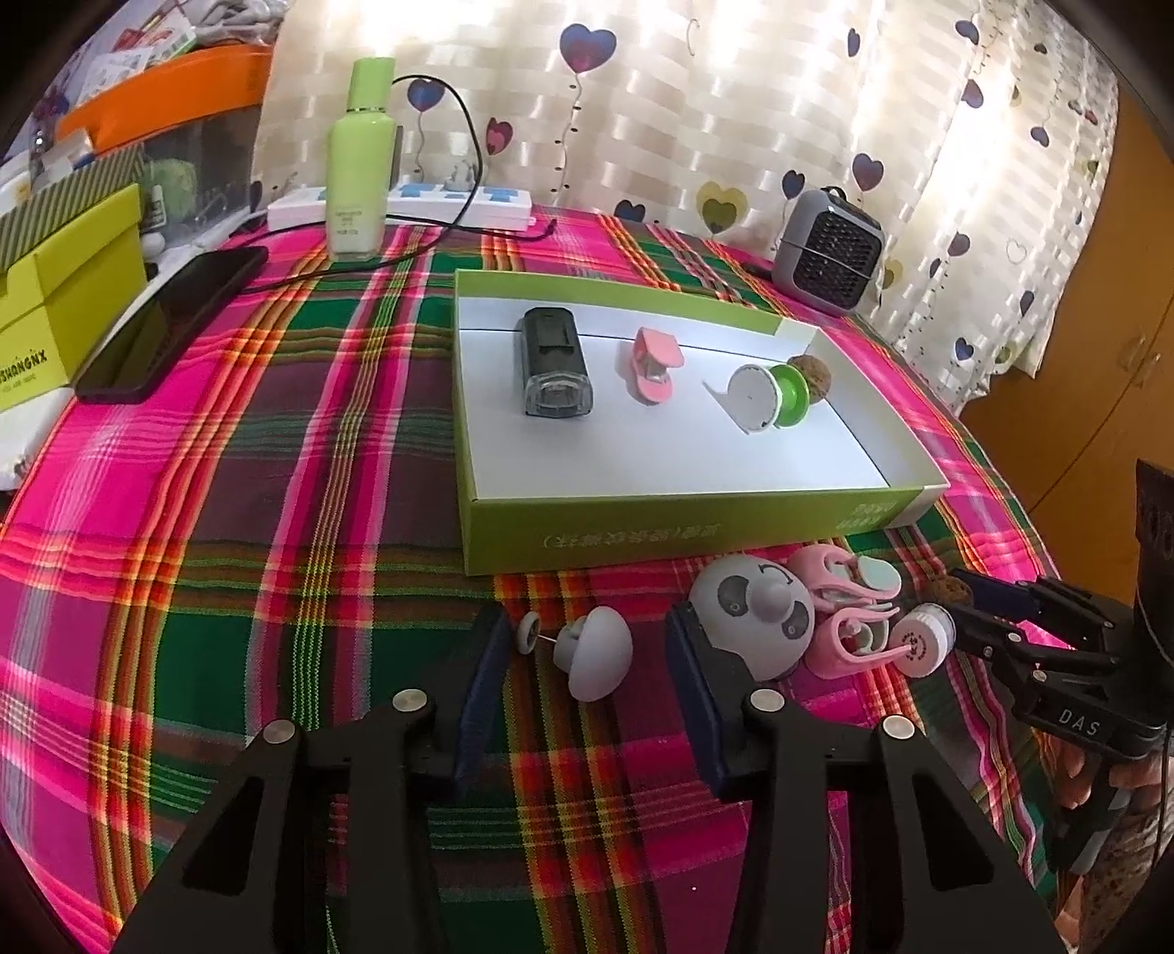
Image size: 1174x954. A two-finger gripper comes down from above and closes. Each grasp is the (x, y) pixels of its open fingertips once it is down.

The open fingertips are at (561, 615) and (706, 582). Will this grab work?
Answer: No

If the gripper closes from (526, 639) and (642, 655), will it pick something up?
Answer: Yes

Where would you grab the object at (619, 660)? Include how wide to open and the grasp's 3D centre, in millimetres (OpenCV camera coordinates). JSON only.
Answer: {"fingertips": [[525, 618], [649, 707]], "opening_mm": 43, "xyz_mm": [0, 46, 120]}

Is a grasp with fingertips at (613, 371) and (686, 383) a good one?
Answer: Yes

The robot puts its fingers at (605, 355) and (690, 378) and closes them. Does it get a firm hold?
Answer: Yes

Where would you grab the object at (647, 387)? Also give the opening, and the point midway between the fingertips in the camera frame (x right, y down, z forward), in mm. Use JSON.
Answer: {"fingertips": [[612, 368], [688, 385]], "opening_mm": 41, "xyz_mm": [33, -62, 221]}

